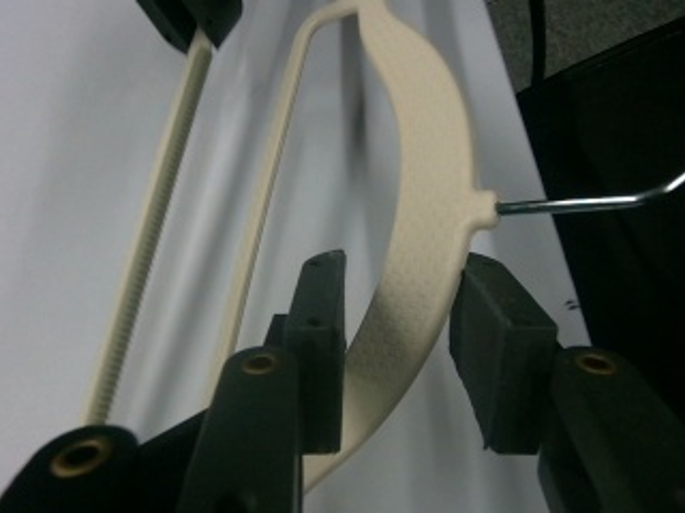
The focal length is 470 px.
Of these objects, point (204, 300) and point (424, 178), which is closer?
point (424, 178)

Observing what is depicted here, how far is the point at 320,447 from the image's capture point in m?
0.079

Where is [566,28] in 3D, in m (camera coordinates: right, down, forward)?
(0.440, -0.448, 0.889)

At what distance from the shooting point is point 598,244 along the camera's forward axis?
213 mm

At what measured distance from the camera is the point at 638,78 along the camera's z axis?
0.257 m

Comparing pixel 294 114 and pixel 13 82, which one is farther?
pixel 13 82

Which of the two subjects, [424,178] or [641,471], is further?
[424,178]

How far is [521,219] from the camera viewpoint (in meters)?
0.145

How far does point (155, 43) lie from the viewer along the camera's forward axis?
26.7cm

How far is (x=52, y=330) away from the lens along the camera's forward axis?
210 millimetres

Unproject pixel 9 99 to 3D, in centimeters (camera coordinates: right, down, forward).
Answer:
(-21.5, -10.2, 30.8)

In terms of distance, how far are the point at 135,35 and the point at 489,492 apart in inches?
11.74

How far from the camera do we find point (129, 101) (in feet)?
0.836

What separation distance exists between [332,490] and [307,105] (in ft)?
0.489

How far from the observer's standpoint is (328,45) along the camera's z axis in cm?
21.0

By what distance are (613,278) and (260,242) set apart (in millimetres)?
159
